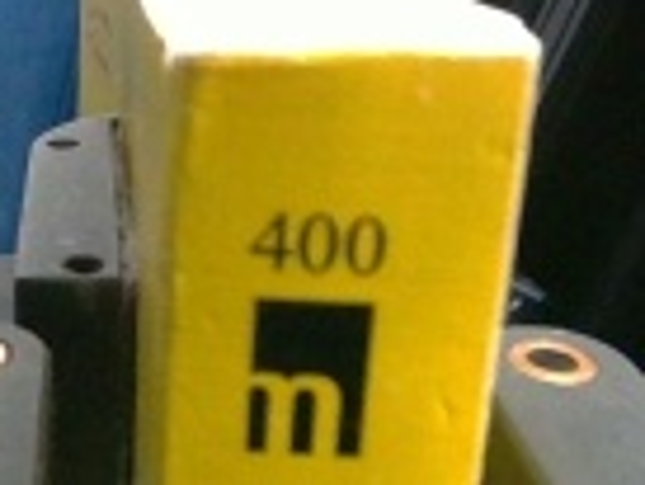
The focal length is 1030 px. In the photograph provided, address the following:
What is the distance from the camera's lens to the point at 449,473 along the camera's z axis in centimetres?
6.5

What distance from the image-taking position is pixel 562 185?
1754mm

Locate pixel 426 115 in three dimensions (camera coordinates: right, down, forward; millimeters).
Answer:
(5, -7, 58)

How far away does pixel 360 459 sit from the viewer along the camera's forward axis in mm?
64

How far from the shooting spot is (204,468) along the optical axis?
63 millimetres

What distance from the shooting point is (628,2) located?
160.4cm

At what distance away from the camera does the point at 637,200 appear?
5.464 feet

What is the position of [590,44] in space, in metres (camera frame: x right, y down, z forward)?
(0.394, -0.299, 1.629)

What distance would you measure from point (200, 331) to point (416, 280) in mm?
13

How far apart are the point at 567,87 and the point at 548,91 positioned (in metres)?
0.03

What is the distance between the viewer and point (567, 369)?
83mm

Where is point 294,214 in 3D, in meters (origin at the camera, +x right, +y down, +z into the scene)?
(-0.002, -0.002, 0.059)

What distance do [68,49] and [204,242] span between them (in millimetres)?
281

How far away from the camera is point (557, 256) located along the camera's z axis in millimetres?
1784

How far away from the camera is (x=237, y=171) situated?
0.06 metres
